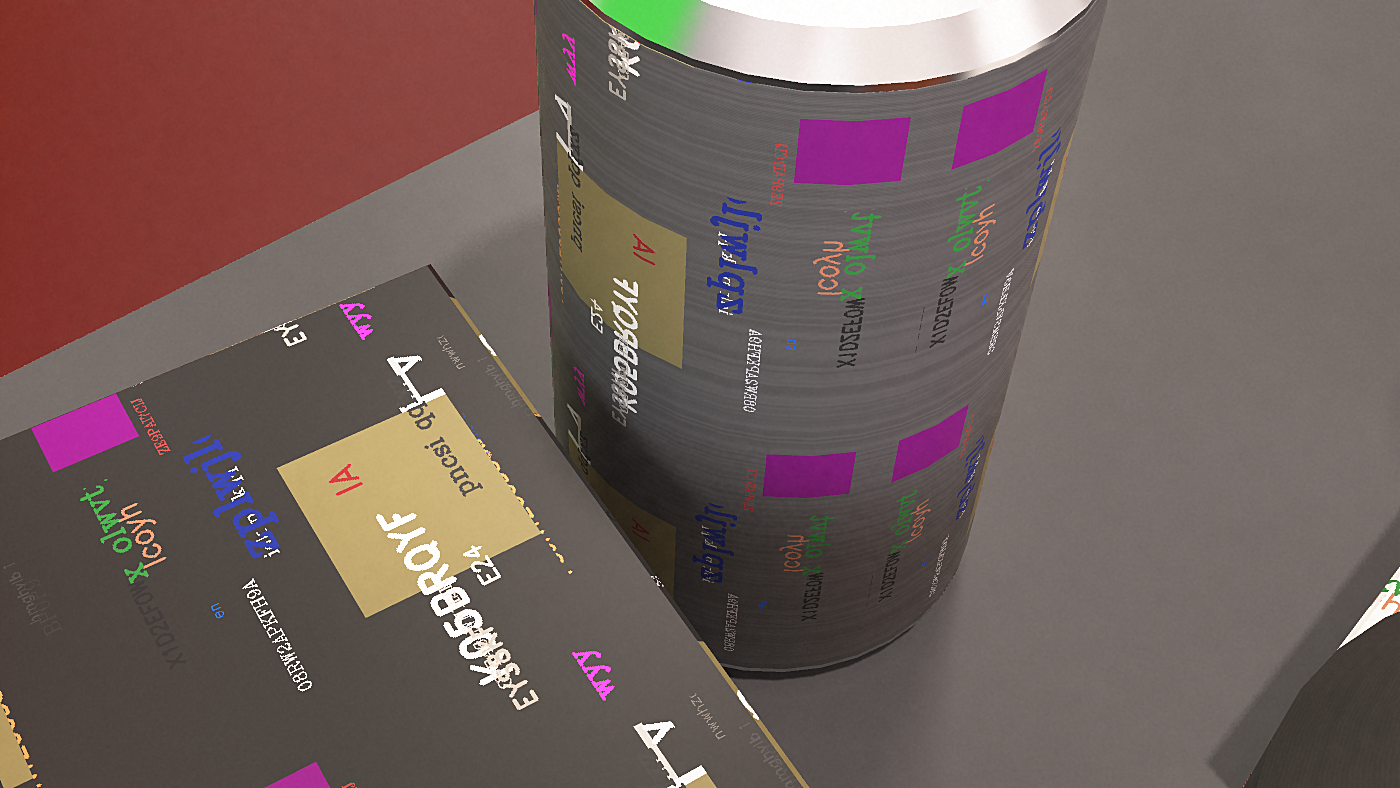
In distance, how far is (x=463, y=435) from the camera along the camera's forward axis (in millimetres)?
201

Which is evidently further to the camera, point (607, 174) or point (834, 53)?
point (607, 174)

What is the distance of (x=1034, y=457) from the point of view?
29.9 centimetres

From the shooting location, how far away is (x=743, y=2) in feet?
0.590

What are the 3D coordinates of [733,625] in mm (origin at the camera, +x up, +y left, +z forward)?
(-33, -5, 257)

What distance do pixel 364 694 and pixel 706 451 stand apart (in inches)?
2.50

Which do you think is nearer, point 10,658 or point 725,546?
point 10,658

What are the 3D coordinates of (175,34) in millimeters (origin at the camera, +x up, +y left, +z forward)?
(267, 390, 1329)

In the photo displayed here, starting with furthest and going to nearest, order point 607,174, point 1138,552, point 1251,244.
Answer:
point 1251,244
point 1138,552
point 607,174

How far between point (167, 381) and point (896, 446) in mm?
90

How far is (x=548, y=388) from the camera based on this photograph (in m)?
0.305

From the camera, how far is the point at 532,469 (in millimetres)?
198

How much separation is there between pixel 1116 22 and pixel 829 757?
18.4cm

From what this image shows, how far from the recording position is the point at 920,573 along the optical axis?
260mm

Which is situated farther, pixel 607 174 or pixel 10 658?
pixel 607 174

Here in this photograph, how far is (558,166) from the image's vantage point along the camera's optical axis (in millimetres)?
213

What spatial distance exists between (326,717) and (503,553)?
2.6 cm

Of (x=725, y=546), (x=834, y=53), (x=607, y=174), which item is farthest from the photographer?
(x=725, y=546)

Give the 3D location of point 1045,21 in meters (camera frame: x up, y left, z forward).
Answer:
(0.038, -0.036, 0.184)

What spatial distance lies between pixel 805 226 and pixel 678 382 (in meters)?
0.034

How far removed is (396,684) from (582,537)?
0.026 m

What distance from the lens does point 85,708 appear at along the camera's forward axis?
178 millimetres

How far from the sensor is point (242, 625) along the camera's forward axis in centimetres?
18.5
